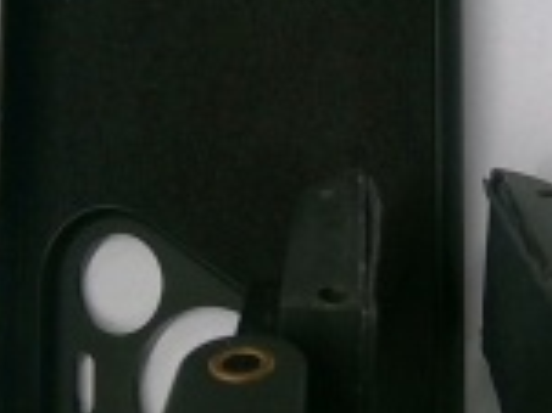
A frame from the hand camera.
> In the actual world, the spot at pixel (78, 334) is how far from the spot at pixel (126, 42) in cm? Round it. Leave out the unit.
5
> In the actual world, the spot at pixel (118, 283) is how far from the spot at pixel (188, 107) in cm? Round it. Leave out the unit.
3
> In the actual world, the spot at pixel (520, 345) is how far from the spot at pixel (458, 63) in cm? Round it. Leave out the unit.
5
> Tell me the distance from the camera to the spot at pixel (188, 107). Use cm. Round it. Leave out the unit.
14
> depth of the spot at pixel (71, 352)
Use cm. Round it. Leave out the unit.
15
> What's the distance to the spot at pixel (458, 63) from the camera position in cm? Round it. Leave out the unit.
12
